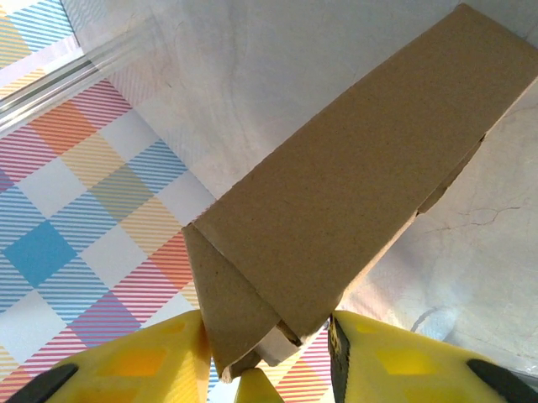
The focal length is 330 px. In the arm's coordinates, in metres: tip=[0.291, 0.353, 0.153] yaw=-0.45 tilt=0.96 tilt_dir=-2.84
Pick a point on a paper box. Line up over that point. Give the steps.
Paper box: pixel (353, 168)
Going straight down, the gripper lands at: (505, 84)
Error right in the picture ≈ -0.012 m
Error up in the picture ≈ 0.019 m, after correcting for the viewing angle (in raw pixels, the point is below the landing spot)
Picture right, in the arm's axes = (cos(yaw), sin(yaw)) = (cos(-0.45), sin(-0.45)) = (0.900, -0.435)
Picture up, in the arm's axes = (-sin(yaw), cos(yaw)) = (0.435, 0.900)
Move = error right · picture right + error up · picture up = -0.012 · (0.900, -0.435) + 0.019 · (0.435, 0.900) = (-0.003, 0.022) m
Goal = tip + move = (0.291, 0.353) + (-0.003, 0.022) = (0.288, 0.375) m
Length of the move = √((-0.003)² + 0.022²) = 0.022 m
Lined up already (within 0.02 m)? 0.022 ≥ 0.02, so no
